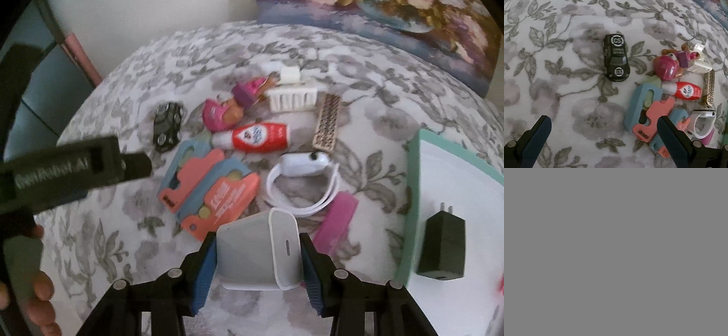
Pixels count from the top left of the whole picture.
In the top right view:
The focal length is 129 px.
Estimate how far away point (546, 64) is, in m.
0.180
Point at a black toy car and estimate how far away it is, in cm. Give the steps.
Pixel: (616, 57)
Edges: (613, 33), (618, 81)
Size in pixels = sqrt((618 - 613)^2 + (81 - 33)^2) = 48 px
Physical size: about 6.8 cm
Distance = focal length * physical size / size in pixels = 129 * 6.8 / 48 = 18.3 cm
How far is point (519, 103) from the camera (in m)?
0.158
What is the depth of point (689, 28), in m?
0.233
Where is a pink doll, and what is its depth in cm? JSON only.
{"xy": [666, 67], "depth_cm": 16.0}
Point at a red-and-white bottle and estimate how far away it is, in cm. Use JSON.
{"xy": [686, 92], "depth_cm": 16.5}
